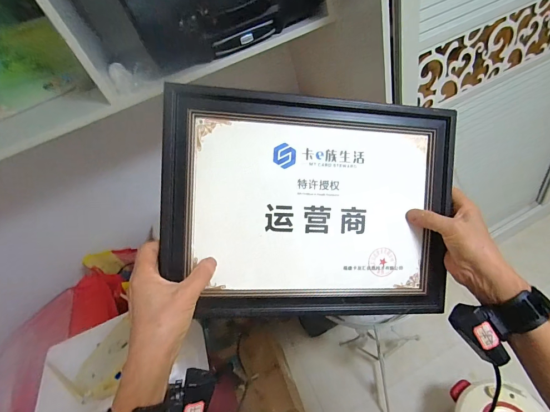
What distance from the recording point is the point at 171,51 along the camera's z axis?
703 mm

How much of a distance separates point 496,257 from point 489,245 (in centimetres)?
1.5

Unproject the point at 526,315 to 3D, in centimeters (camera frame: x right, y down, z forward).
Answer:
(26.8, 11.6, 31.8)

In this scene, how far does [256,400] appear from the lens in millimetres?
1141

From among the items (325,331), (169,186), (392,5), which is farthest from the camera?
(325,331)

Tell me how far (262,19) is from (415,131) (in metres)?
0.515

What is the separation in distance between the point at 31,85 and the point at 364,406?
149.1 cm

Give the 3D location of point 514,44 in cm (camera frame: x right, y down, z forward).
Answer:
(70.0, -47.5, 87.8)

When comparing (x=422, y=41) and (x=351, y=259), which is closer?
(x=351, y=259)

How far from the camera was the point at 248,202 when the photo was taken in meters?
0.386

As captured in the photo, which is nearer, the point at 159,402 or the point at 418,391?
the point at 159,402

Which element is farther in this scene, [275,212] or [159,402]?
[275,212]

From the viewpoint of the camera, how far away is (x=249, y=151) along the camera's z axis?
1.253 feet

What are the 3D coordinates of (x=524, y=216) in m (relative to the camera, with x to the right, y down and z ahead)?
(1.325, 0.054, 1.591)

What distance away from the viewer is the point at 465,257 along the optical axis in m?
0.346

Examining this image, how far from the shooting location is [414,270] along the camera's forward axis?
40.3 cm

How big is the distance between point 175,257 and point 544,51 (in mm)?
1261

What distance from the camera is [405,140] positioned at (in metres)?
0.400

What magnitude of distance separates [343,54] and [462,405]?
1.101 m

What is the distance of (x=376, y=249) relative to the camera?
398 mm

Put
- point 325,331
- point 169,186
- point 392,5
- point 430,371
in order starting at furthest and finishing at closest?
point 325,331 → point 430,371 → point 392,5 → point 169,186

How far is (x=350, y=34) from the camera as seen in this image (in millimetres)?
791

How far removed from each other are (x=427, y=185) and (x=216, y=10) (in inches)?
22.71
